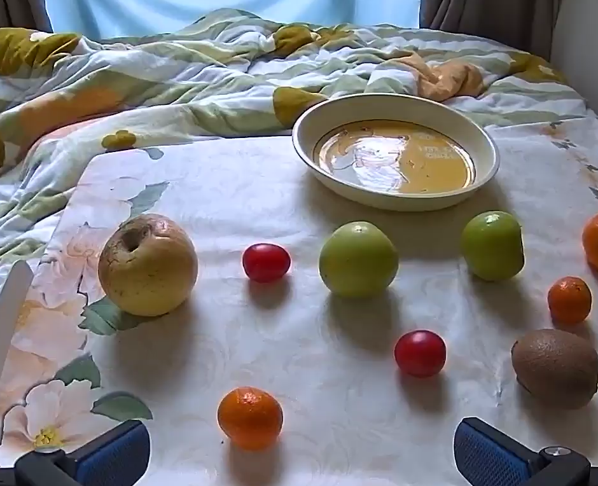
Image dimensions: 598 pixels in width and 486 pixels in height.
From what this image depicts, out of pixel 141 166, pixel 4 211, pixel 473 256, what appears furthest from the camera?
pixel 4 211

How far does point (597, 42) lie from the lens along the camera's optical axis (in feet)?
3.529

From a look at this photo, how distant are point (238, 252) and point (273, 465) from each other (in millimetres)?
178

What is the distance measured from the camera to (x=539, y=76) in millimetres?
1095

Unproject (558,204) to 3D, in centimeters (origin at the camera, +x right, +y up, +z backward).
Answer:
(25.5, 4.6, -42.0)

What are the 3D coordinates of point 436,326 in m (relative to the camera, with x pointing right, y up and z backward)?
(0.096, -0.056, -0.317)

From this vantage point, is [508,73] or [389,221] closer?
[389,221]

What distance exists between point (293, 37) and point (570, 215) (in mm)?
1014

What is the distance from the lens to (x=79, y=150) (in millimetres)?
798

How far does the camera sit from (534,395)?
261 mm

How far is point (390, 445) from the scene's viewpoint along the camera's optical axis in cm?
25.4

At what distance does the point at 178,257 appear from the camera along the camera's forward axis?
0.306 m

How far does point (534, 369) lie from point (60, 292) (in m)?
0.353

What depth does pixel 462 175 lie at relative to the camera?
43.8 cm

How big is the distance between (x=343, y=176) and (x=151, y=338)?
22.8cm

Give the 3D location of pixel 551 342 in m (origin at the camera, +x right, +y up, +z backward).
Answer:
(0.159, -0.058, -0.263)

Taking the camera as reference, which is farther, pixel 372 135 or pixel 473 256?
pixel 372 135

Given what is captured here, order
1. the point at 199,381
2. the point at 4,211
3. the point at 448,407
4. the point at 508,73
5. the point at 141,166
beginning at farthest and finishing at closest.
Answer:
the point at 508,73
the point at 4,211
the point at 141,166
the point at 199,381
the point at 448,407

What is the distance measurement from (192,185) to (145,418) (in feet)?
0.791

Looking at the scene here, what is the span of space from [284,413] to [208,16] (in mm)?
1360

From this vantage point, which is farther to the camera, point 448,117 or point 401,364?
point 448,117

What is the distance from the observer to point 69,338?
0.319 m

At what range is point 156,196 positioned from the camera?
43.8cm
